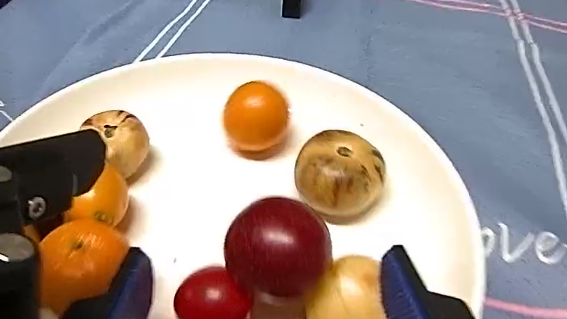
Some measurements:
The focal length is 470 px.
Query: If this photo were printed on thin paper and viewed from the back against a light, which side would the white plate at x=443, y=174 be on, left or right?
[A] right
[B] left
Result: [B]
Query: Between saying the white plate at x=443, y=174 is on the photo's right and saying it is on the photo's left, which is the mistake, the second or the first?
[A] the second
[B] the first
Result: [A]
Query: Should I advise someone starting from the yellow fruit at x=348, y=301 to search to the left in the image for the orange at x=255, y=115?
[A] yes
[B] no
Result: [A]
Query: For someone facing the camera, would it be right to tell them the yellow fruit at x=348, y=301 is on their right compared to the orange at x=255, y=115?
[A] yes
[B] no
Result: [B]
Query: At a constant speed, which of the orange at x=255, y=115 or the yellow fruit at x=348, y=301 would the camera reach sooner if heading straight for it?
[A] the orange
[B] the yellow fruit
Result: [B]
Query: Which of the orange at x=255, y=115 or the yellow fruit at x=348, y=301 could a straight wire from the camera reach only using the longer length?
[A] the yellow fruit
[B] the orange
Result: [B]
